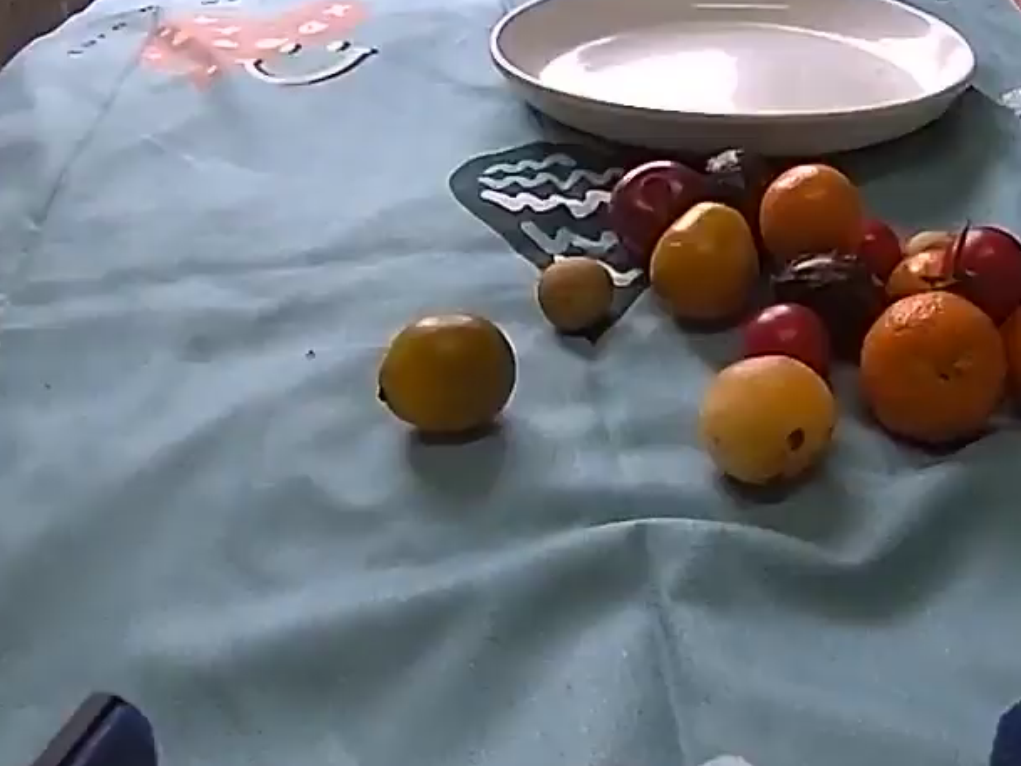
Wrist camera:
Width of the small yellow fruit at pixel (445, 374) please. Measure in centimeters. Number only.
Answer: 4.1
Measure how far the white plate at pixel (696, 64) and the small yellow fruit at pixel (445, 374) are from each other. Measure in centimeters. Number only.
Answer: 30.9
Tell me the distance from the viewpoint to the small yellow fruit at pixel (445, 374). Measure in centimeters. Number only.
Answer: 30.7
